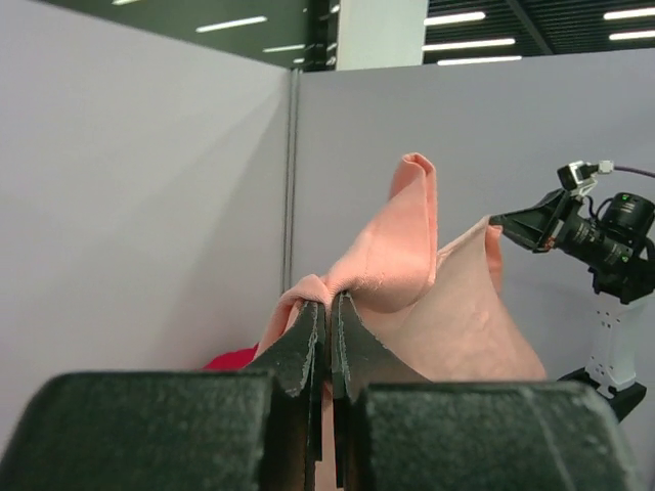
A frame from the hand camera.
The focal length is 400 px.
Q: At what distance from the camera does the spot at pixel [103, 225] appear? A rough figure will do.
A: 32 inches
Q: Depth of the spot at pixel [146, 265] from the viewer? A rough figure will do.
A: 36 inches
Q: farther from camera: the spot at pixel [625, 58] or the spot at pixel [609, 170]?
A: The spot at pixel [625, 58]
Q: For my depth test, please say which of the spot at pixel [615, 21] and the spot at pixel [520, 138] is the farther object.
A: The spot at pixel [615, 21]
Q: Camera-to-spot at pixel [114, 131] range? A rough figure will do.
A: 31 inches
Q: how far between the spot at pixel [615, 21] and the spot at pixel [103, 225]
A rough figure will do.
A: 86 inches
